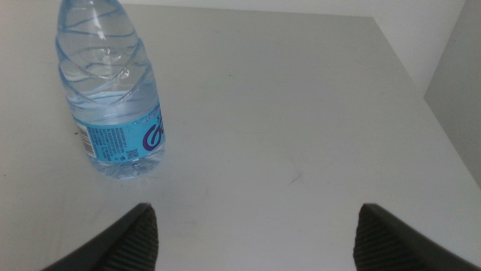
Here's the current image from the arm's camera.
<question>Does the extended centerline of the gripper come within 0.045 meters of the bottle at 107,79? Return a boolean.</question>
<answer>False</answer>
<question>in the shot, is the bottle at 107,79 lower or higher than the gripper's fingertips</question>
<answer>Higher</answer>
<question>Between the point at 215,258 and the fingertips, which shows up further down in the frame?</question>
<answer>The point at 215,258</answer>
